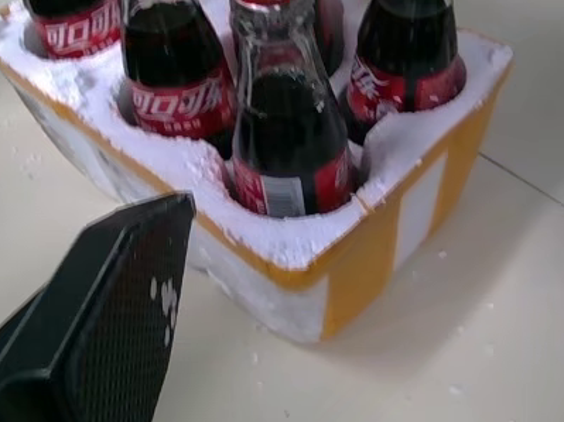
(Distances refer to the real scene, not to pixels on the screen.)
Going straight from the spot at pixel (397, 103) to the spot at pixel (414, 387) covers 0.14 m.
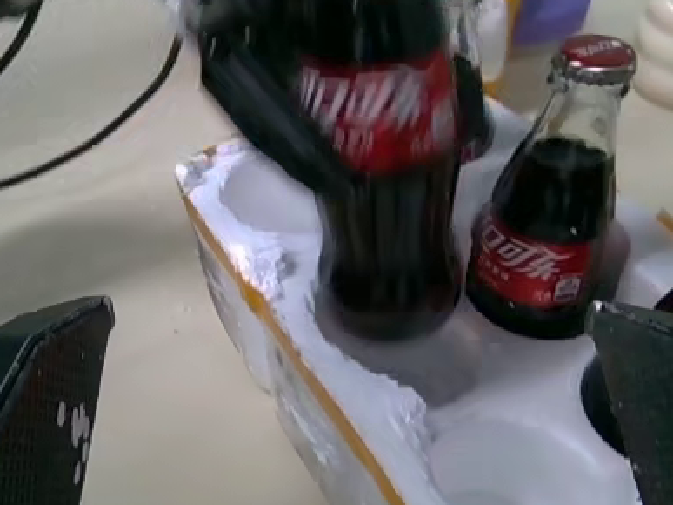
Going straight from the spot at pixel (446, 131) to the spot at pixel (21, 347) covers 0.17 m.
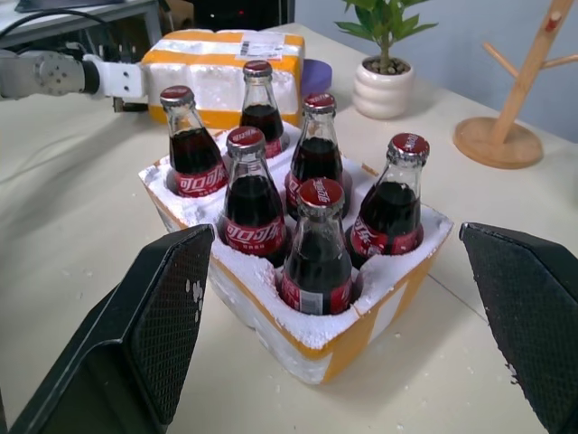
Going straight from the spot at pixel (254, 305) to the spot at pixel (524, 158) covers 0.48 m.
